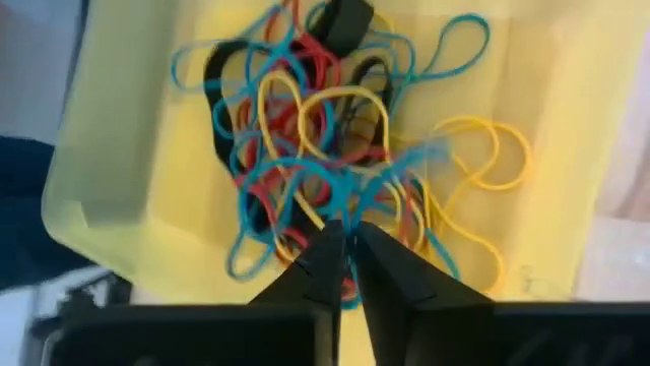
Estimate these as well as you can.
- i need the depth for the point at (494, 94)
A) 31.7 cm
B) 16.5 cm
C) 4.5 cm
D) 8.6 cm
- B)
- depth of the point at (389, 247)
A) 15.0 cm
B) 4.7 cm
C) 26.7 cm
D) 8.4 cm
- D)
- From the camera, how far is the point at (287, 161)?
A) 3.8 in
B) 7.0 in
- B)
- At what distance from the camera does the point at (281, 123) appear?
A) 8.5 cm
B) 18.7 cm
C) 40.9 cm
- B)
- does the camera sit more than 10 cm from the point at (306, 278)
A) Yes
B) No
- B)
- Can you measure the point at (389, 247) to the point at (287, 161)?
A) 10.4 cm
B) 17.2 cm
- A)
